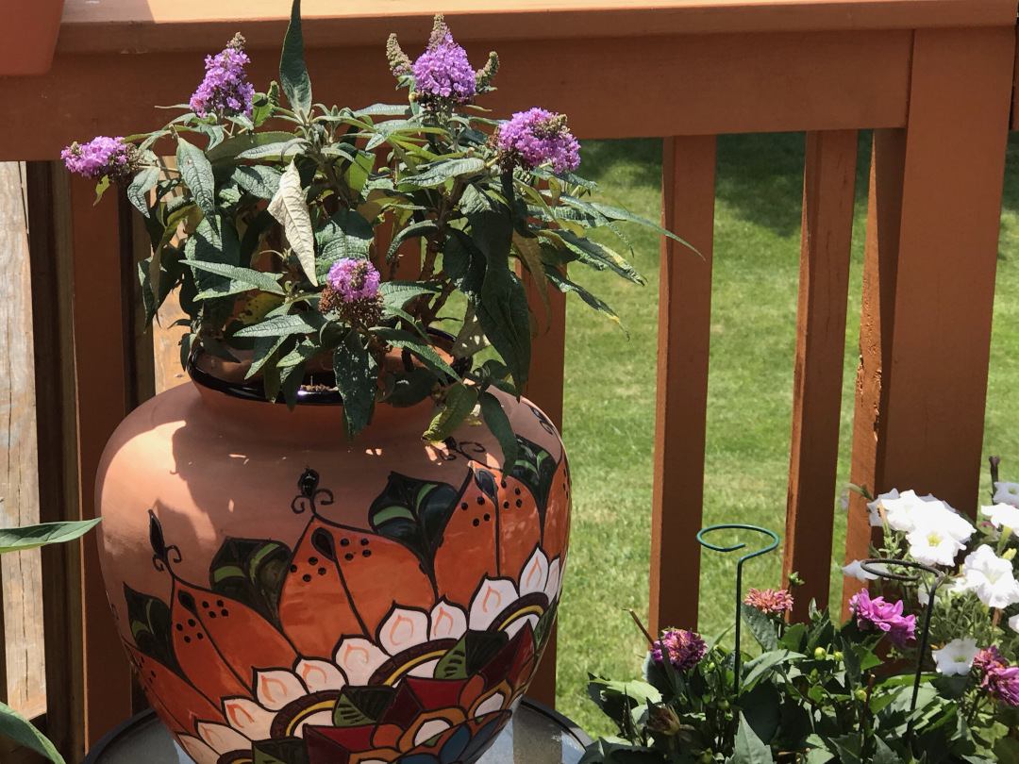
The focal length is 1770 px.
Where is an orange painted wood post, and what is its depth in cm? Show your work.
Pixel: (94, 430)
Edges: (91, 181), (99, 736)
Size in pixels = √((99 − 91)² + (736 − 181)²) = 555 px
Real size ≈ 64.1 cm
Depth = focal length × real size / size in pixels = 1770 × 64.1 / 555 = 204.4 cm
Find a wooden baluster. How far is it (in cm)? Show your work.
Pixel: (680, 380)
Edges: (673, 624), (697, 136)
Size in pixels = √((697 − 673)² + (624 − 136)²) = 489 px
Real size ≈ 59.8 cm
Depth = focal length × real size / size in pixels = 1770 × 59.8 / 489 = 216.5 cm
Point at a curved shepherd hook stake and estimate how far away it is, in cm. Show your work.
Pixel: (738, 572)
Edges: (738, 523), (738, 696)
Size in pixels = 696 − 523 = 173 px
Real size ≈ 17.9 cm
Depth = focal length × real size / size in pixels = 1770 × 17.9 / 173 = 183.1 cm
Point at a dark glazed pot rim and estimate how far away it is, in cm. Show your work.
Pixel: (258, 386)
Edges: (192, 380), (460, 370)
Size in pixels = √((460 − 192)² + (380 − 370)²) = 268 px
Real size ≈ 25.9 cm
Depth = focal length × real size / size in pixels = 1770 × 25.9 / 268 = 171.1 cm
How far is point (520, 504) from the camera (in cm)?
171.8
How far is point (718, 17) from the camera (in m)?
1.98
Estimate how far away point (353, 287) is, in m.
1.51
